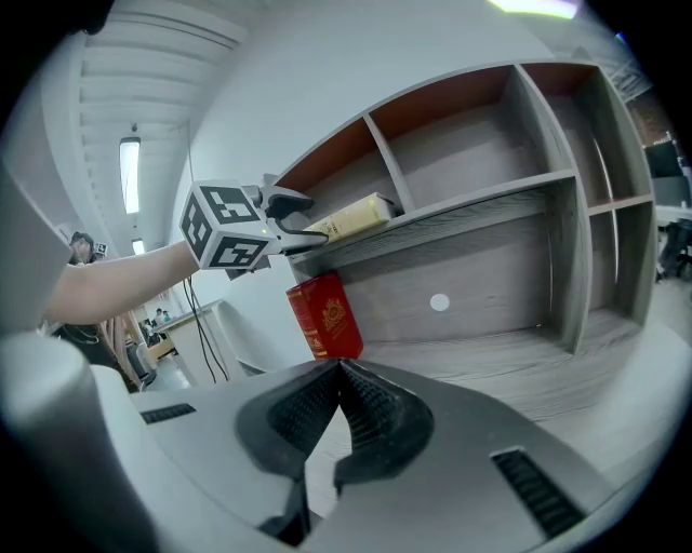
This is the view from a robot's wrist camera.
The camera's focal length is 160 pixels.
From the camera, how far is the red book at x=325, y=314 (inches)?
15.6in
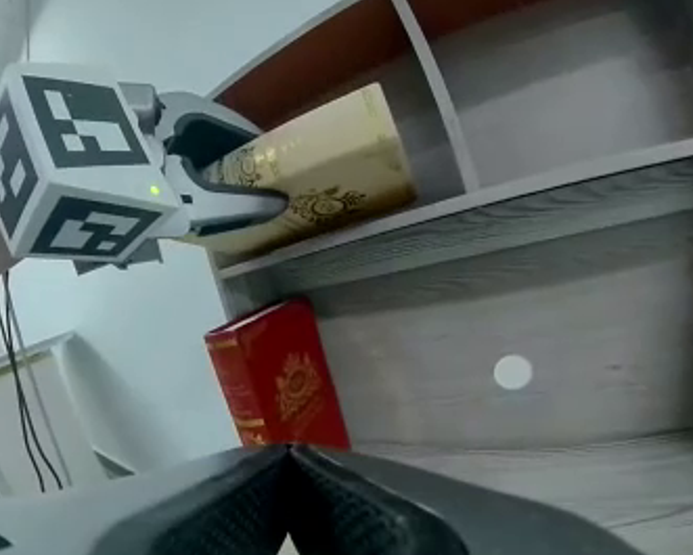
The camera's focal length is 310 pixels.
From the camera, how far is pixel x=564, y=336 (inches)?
14.1in
